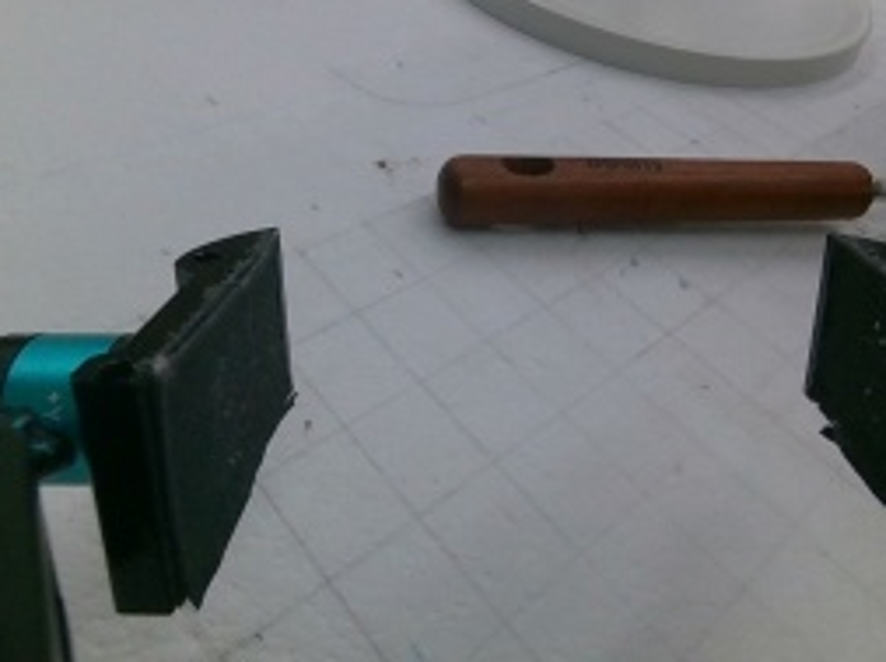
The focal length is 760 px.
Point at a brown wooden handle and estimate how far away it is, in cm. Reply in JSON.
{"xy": [499, 190], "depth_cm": 19.7}
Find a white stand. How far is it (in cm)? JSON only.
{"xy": [719, 8], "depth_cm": 31.9}
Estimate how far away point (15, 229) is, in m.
0.18
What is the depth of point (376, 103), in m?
0.24
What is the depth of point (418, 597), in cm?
13.1
